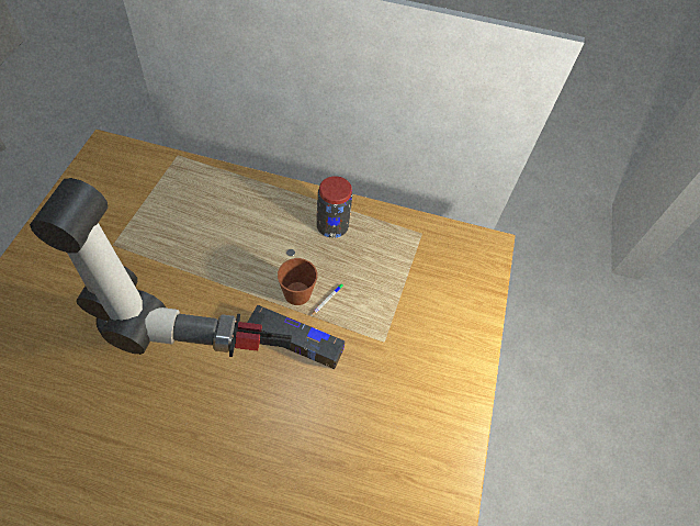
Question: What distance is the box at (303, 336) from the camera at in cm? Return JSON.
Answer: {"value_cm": 112}

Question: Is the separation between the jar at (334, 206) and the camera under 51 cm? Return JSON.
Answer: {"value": false}

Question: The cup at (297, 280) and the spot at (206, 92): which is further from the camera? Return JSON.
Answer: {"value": "spot at (206, 92)"}

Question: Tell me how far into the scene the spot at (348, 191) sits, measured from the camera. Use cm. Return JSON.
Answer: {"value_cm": 121}

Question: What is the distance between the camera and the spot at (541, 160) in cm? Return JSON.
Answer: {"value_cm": 237}

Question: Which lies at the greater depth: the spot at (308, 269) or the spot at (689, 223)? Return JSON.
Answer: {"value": "spot at (689, 223)"}

